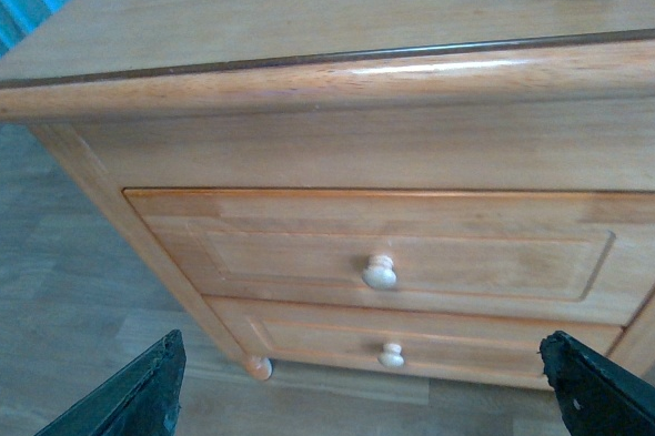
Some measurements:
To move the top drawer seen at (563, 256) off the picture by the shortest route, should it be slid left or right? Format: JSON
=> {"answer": "right"}
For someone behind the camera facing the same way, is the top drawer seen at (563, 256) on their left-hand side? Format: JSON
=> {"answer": "no"}
